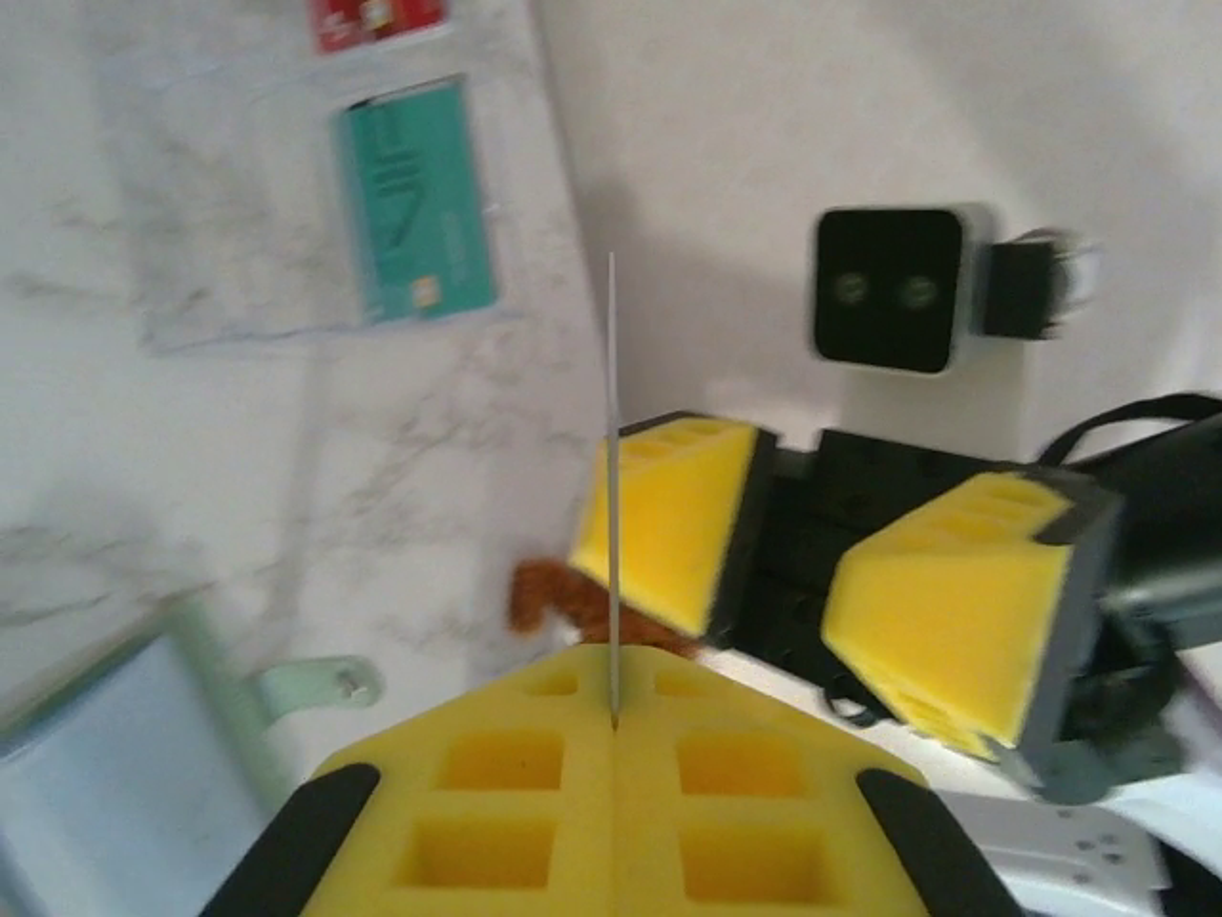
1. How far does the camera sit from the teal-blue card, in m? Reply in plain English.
The camera sees the teal-blue card at a depth of 0.287 meters.
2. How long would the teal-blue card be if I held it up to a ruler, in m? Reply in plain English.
A ruler laid along the teal-blue card would read about 0.086 meters.
